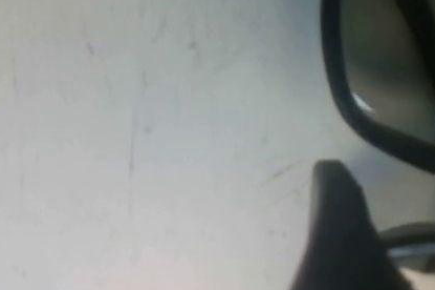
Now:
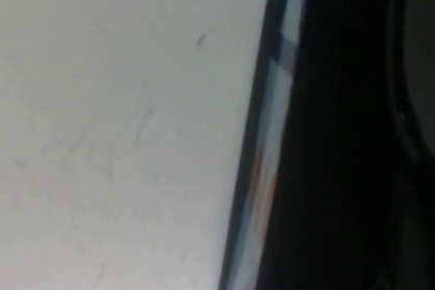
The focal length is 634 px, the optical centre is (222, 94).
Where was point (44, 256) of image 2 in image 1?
out of view
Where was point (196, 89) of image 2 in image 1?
out of view
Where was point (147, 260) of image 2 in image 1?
out of view
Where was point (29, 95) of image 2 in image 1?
out of view
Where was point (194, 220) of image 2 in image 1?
out of view
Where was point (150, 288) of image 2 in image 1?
out of view
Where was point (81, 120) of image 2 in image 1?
out of view
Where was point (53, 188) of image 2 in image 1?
out of view
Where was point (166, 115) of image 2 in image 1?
out of view
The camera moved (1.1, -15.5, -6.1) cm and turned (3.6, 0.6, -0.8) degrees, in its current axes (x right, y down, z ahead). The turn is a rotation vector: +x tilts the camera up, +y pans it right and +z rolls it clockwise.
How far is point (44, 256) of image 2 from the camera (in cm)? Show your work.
Match in image 1: out of view, so can't triangulate
Depth ≈ 18.1 cm
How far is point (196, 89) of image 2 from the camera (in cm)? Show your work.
Match in image 1: out of view, so can't triangulate
Depth ≈ 17.6 cm
